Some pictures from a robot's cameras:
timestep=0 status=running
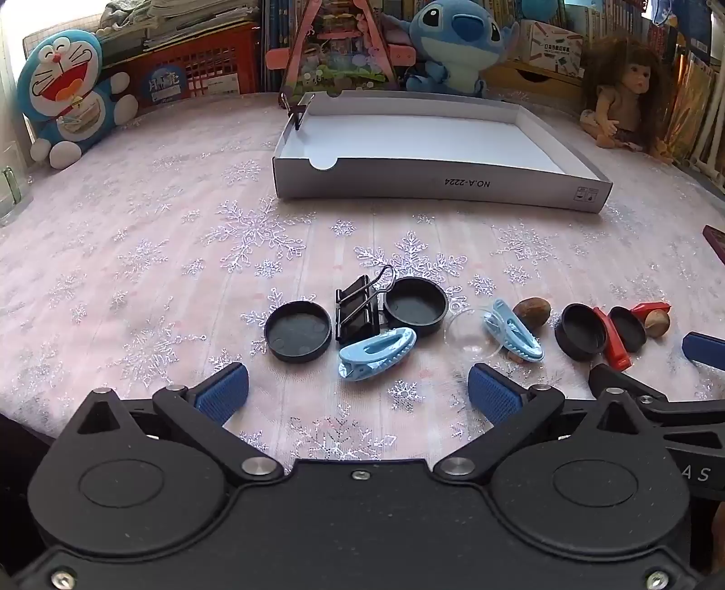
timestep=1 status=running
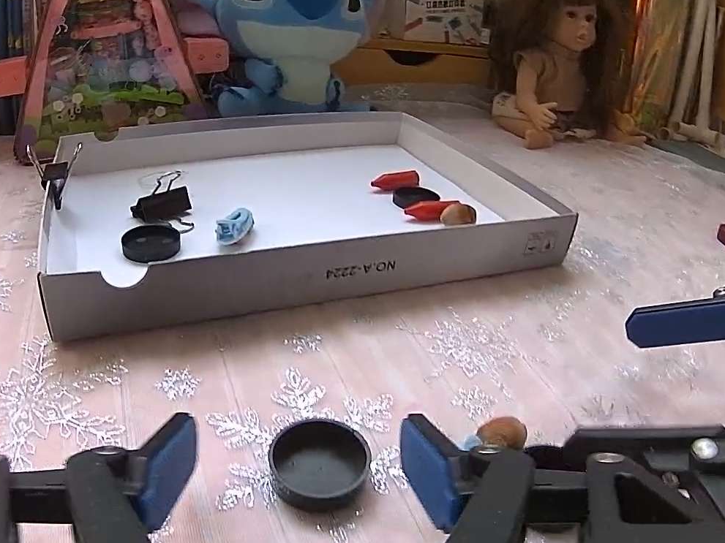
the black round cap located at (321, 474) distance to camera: 17.7 cm
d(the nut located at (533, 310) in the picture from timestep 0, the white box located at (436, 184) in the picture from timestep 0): 12.8 cm
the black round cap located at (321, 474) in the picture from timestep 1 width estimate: 3.4 cm
